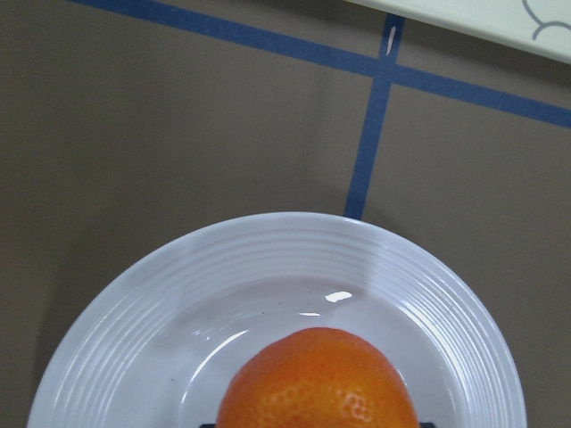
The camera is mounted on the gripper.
Q: Please report the distance between the lens and the spot at pixel 72,388. (in centimeters) Number only.
A: 16.9
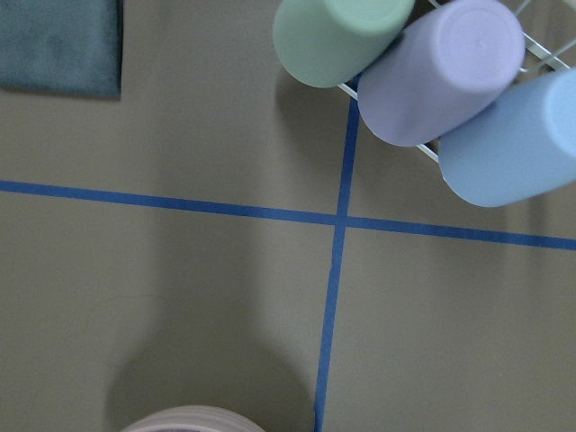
Q: Please report the distance between the lens and the spot at pixel 508,42. (in centimeters) Number only.
A: 21.5
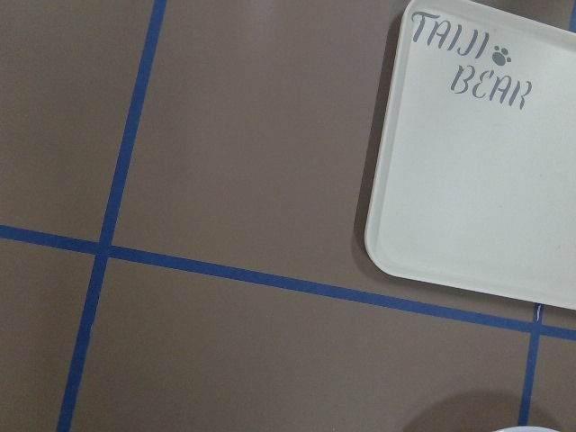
Q: Please report the distance between the lens and the spot at pixel 512,286. (in centimeters) Number only.
A: 39.4
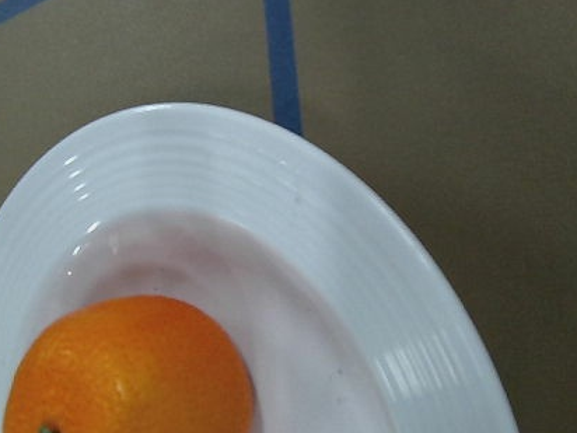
Q: Please report the distance between the lens and the spot at pixel 472,191. (in centimeters) Number only.
A: 16.9
